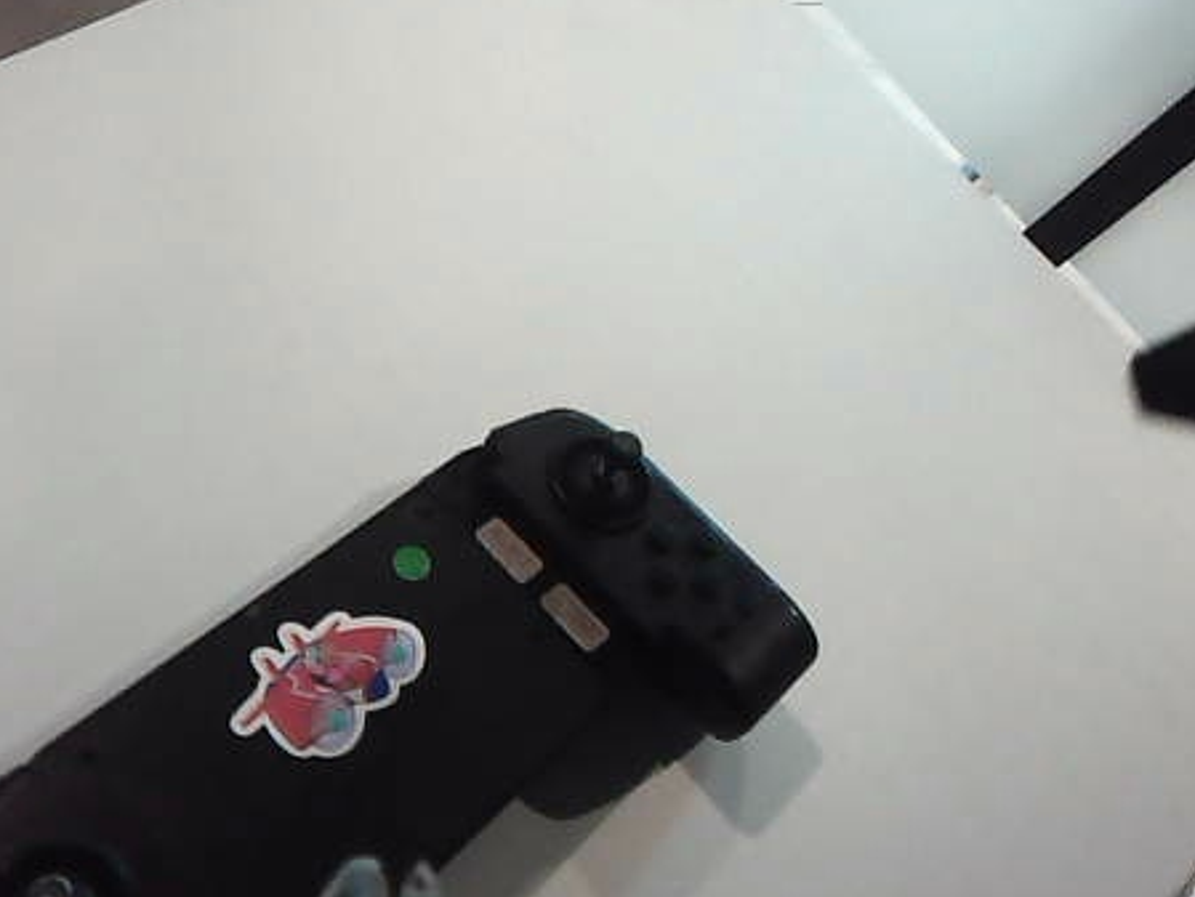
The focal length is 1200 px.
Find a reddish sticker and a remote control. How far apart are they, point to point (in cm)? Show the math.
Reddish sticker: at (336, 672), depth ≈ 28.8 cm
Remote control: at (538, 626), depth ≈ 31.1 cm
Offset in the image plane ≈ 4.9 cm
Depth offset = 31.1 - 28.8 = 2.3 cm
Straight-line distance = √(offset in the image plane² + depth offset²) = √(4.9² + 2.3²) = 5.4 cm
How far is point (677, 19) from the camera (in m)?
0.497
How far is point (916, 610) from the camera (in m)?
0.401
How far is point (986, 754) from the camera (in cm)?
38.5
